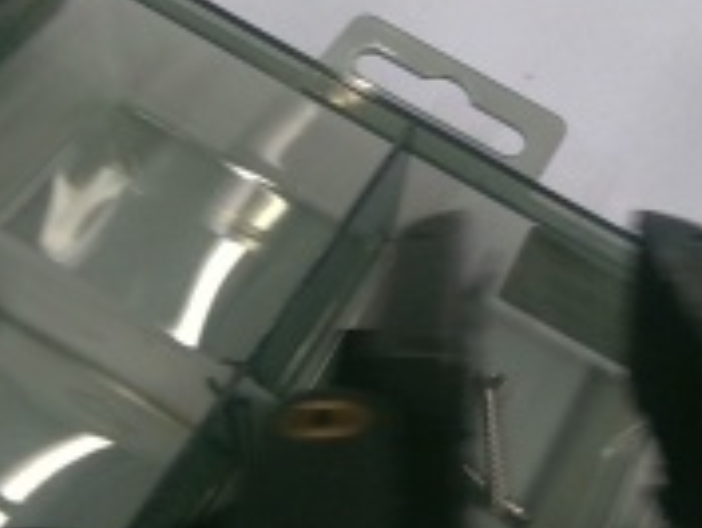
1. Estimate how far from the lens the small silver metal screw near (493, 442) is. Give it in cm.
The small silver metal screw near (493, 442) sits about 15.6 centimetres away.
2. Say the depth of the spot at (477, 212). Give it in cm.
About 14.2 centimetres.
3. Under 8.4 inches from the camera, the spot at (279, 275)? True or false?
True.
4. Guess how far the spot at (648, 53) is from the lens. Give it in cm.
About 19.7 centimetres.
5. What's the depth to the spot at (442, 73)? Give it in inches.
Around 5.9 inches.
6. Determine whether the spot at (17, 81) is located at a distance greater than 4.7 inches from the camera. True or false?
True.
